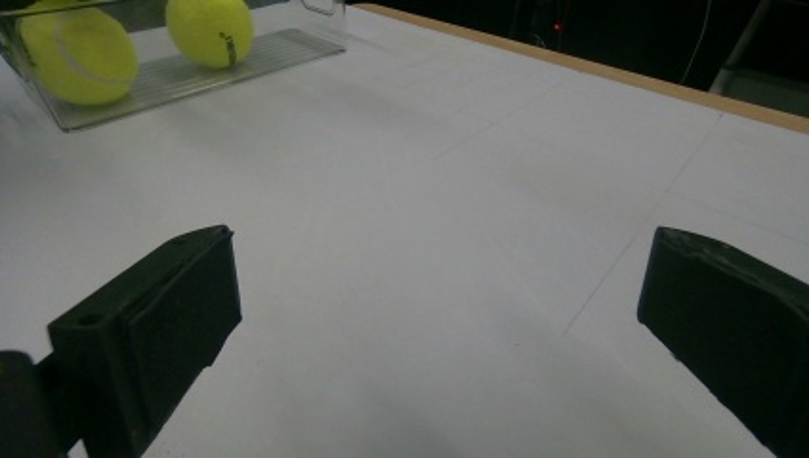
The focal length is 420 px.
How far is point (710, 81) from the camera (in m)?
1.277
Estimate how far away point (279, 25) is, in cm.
34.9
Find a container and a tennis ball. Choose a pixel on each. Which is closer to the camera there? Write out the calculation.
Container: at (298, 25), depth ~ 36.1 cm
Tennis ball: at (208, 23), depth ~ 30.9 cm
Comparison: 30.9 < 36.1
Closer: tennis ball
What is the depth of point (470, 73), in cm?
37.0
